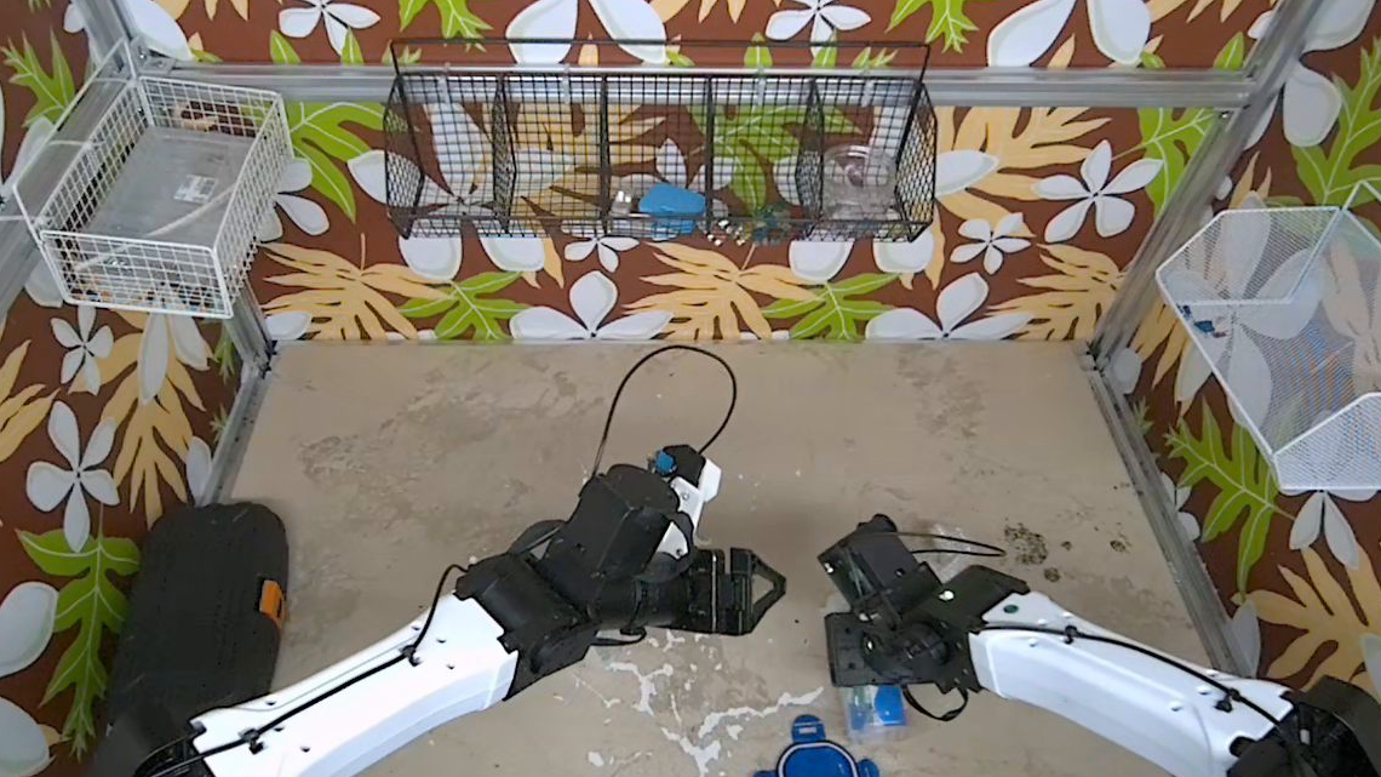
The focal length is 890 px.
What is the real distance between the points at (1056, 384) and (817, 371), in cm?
32.8
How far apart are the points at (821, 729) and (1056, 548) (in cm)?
37.2
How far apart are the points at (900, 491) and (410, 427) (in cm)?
62.5
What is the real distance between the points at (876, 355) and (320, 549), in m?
0.769
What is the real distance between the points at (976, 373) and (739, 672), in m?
0.560
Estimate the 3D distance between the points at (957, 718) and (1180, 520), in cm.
61.0
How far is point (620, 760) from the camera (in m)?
0.878
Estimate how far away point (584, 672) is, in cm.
93.1
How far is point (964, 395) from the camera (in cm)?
118.9
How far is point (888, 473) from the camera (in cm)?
109.9
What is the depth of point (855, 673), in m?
0.794
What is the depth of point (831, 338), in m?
1.267
